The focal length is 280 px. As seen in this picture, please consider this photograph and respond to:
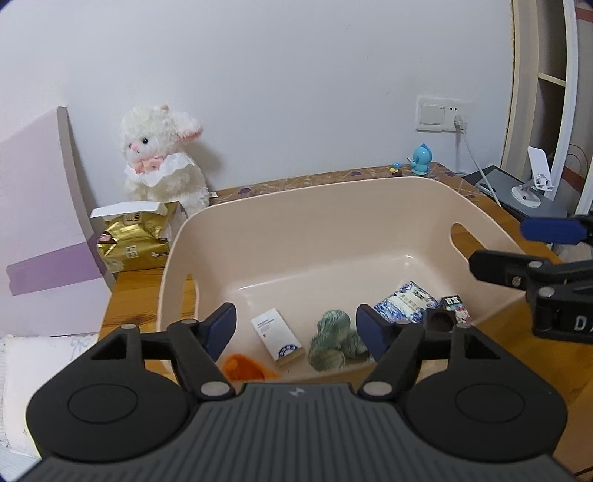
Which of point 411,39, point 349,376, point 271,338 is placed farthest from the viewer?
point 411,39

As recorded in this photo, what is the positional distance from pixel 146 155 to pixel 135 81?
17.7 cm

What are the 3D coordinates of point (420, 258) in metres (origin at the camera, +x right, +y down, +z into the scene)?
(0.167, 0.023, 0.346)

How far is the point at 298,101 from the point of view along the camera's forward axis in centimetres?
51.3

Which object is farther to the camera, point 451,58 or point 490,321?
point 451,58

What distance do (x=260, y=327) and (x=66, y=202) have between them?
0.484 metres

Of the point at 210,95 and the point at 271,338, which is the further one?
the point at 210,95

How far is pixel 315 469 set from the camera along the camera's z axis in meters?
0.036

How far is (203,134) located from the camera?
1.669 ft

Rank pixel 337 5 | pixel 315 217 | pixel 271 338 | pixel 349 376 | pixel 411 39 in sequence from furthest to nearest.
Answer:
pixel 411 39 > pixel 337 5 > pixel 315 217 > pixel 271 338 > pixel 349 376

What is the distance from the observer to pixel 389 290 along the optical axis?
0.319 m

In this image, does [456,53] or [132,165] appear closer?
[132,165]

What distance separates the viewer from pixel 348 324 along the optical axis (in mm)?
236

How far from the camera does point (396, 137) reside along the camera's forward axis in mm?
604

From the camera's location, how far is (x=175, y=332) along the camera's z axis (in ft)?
0.297

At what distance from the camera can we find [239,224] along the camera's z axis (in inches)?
11.66

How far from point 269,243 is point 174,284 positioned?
133 mm

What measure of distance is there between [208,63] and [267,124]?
6.98 inches

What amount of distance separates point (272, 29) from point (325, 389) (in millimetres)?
564

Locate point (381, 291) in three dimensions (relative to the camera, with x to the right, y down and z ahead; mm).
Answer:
(102, 60, 318)

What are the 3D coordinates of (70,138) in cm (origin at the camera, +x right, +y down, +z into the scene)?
(-48.7, -22.1, 41.7)

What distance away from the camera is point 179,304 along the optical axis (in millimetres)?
206

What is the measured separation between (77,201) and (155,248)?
27.7cm
